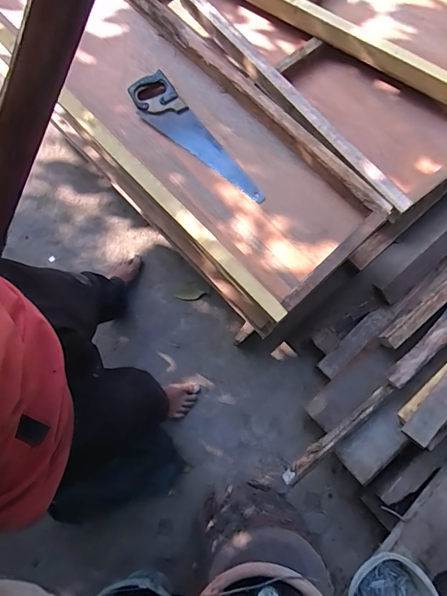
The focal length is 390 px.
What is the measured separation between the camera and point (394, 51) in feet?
3.60

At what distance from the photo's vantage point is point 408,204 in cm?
105.8

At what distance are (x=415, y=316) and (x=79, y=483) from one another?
1.05 m

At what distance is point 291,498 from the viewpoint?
3.784 feet

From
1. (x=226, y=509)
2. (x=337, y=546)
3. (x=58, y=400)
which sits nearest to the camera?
(x=58, y=400)

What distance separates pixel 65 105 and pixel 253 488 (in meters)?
1.17

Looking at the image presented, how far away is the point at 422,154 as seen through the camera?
1.16 metres

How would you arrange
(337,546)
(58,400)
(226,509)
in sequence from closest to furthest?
(58,400) → (226,509) → (337,546)

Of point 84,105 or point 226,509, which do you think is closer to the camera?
point 226,509

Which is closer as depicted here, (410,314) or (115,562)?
(410,314)

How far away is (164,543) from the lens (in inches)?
48.21

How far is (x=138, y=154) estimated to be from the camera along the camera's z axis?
43.53 inches

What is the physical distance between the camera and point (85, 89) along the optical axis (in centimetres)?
112.8

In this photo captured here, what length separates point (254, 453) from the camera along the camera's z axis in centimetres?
117.6

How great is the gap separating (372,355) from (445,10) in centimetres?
111.2

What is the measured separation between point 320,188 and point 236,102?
0.35 m

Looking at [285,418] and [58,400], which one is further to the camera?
[285,418]

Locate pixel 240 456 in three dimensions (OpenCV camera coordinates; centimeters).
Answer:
(5.3, 48.9, 118.8)

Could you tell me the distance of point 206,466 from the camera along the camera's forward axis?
1185mm

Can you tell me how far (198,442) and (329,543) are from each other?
47.1 centimetres

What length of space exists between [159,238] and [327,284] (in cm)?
58.8

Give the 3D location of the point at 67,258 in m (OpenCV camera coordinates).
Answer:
(-0.542, -0.138, 1.375)

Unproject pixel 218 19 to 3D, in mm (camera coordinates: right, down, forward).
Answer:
(-13, -906, 1263)
